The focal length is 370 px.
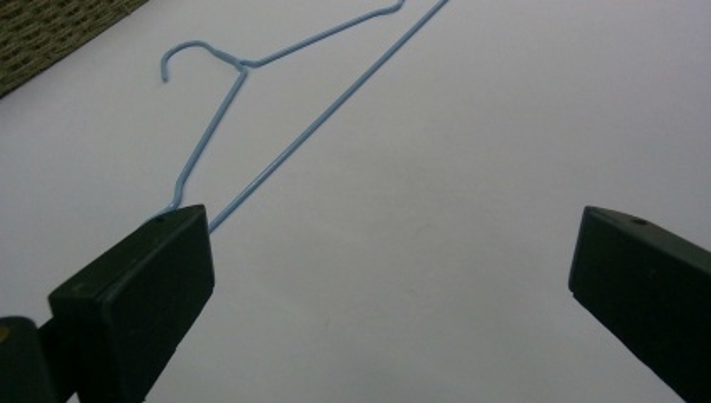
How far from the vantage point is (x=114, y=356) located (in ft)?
0.190

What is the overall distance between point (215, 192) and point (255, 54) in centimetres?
15.8

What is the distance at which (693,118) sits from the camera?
9.37 inches

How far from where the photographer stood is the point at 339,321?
19.4 centimetres

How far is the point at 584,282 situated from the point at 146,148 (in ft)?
1.000

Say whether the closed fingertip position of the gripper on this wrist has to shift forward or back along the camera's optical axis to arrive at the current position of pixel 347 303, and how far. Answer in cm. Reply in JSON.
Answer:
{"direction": "forward", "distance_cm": 8.6}

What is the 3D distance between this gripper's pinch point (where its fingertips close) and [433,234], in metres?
0.110

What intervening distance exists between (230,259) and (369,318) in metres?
0.093

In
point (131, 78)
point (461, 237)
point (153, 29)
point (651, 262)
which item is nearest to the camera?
point (651, 262)

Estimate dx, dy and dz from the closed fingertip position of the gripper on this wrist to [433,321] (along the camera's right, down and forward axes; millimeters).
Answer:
(32, 55, 75)

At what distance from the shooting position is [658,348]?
0.236ft

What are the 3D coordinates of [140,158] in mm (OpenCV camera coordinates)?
(-168, -33, 283)

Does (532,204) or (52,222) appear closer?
(532,204)

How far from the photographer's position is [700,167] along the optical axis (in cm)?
21.7

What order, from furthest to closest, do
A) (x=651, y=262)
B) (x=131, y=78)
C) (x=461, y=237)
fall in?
(x=131, y=78)
(x=461, y=237)
(x=651, y=262)

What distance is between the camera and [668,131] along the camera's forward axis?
23.4 cm

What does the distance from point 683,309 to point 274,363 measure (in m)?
0.169

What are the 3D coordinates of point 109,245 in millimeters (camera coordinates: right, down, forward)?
(-162, 30, 240)

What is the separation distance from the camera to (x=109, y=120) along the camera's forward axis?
1.032 ft

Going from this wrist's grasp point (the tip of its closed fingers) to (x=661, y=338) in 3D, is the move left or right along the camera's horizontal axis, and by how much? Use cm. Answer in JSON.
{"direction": "right", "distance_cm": 5.1}

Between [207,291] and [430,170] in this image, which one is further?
[430,170]

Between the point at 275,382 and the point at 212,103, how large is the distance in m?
0.231

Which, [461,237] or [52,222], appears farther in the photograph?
[52,222]

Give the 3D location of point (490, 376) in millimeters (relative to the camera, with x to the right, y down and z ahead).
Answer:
(64, 82, 170)

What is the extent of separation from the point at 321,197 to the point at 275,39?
0.197 meters

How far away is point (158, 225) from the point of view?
0.261 feet

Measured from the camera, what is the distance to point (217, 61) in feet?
1.127
